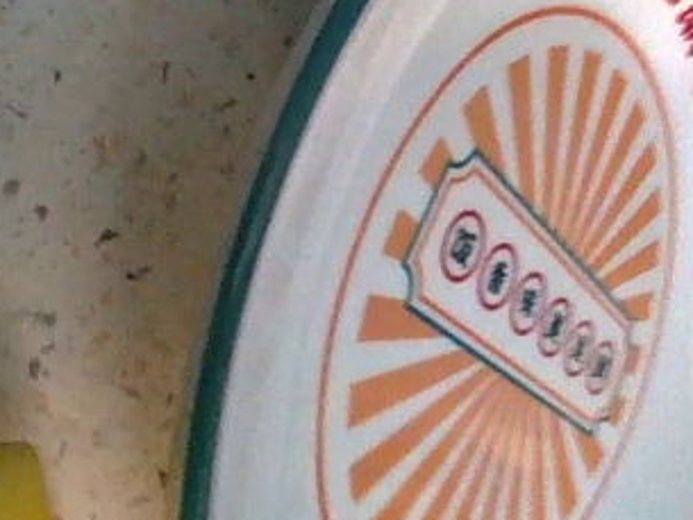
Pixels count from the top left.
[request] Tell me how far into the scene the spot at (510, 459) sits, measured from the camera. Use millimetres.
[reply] About 181 millimetres.
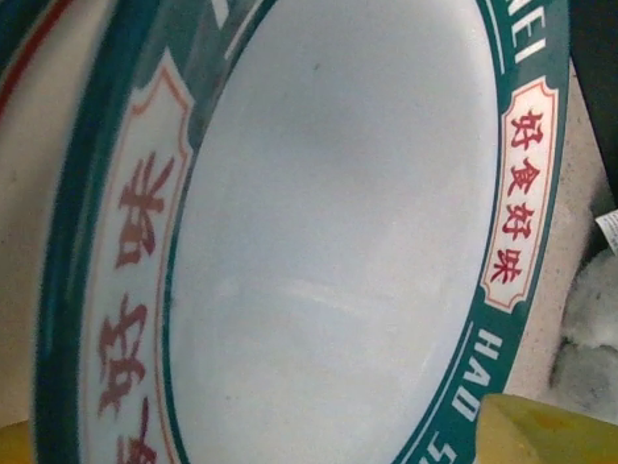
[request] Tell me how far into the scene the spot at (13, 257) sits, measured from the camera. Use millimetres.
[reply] About 97 millimetres.
